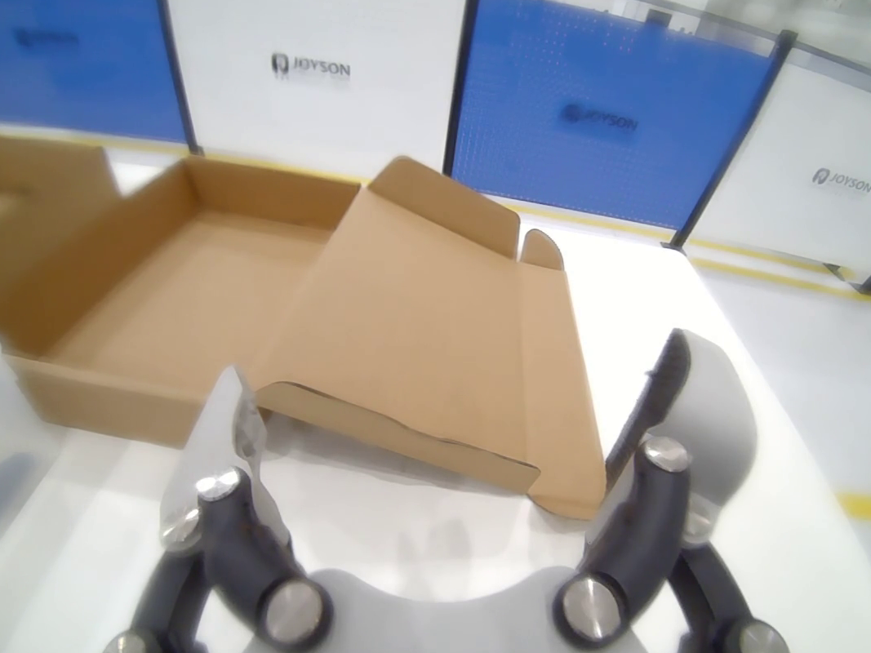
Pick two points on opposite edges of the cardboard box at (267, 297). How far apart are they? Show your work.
Real size ≈ 48.5 cm
Edges: (45, 258), (580, 353)
Apparent size = √((580 - 45)² + (353 - 258)²) = 543 px
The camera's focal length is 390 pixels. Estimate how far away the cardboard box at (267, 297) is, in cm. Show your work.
Depth = focal length · real size / apparent size = 390 · 48.5 / 543 = 34.8 cm
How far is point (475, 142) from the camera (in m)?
2.121
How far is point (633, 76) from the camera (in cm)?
187.3
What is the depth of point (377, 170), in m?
2.267
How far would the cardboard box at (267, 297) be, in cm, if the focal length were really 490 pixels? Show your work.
Depth = focal length · real size / apparent size = 490 · 48.5 / 543 = 43.8 cm
